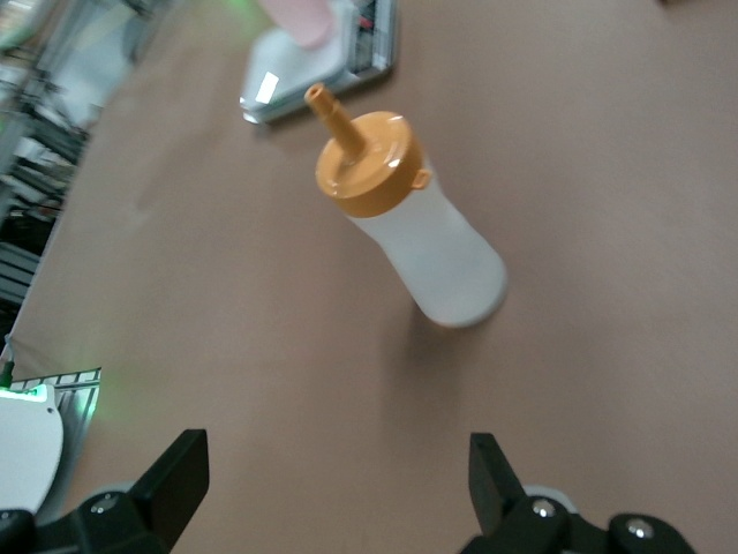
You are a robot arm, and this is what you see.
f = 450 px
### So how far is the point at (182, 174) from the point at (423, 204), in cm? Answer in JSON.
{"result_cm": 49.5}

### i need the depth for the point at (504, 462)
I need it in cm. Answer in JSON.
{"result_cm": 12.6}

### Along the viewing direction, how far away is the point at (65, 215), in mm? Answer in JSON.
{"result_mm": 752}

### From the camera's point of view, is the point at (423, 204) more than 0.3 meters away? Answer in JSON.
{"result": false}

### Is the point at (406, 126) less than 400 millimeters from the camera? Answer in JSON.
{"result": true}

